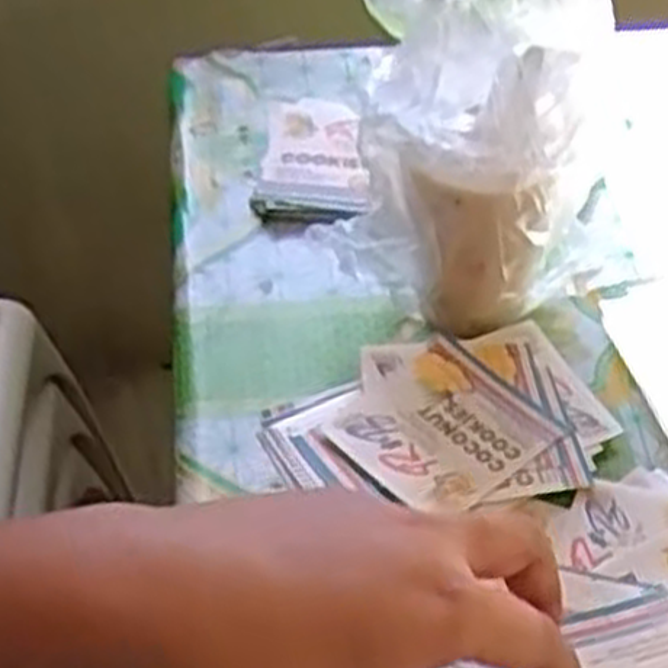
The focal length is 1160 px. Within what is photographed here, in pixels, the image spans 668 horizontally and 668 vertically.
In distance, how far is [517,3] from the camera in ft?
1.30

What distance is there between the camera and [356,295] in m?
0.51

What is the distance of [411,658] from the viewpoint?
0.972 ft

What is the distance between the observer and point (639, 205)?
0.54 m

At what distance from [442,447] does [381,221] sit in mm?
88

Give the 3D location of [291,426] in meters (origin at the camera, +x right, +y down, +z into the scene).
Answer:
(-0.016, 0.036, 0.449)

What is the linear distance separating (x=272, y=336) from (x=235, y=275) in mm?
43

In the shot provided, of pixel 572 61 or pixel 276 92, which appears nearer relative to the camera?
pixel 572 61

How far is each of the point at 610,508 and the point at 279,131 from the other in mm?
260

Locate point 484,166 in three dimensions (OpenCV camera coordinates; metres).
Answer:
(0.052, -0.057, 0.406)

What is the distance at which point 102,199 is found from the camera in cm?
127.5

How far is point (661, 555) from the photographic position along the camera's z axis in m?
0.39

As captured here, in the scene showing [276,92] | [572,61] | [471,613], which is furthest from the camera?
[276,92]

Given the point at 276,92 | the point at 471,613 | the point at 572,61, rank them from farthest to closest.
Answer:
the point at 276,92 → the point at 572,61 → the point at 471,613

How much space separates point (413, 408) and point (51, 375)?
0.29 m

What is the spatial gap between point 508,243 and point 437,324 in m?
0.06

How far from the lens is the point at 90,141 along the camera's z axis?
118.8 cm

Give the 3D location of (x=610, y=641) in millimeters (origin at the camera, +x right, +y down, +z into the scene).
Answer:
(92, 102, 371)

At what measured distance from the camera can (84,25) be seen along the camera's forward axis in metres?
1.02

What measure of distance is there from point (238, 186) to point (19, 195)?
77.2cm

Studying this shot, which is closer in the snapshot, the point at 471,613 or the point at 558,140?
the point at 471,613

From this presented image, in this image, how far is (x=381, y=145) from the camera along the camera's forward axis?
0.42m
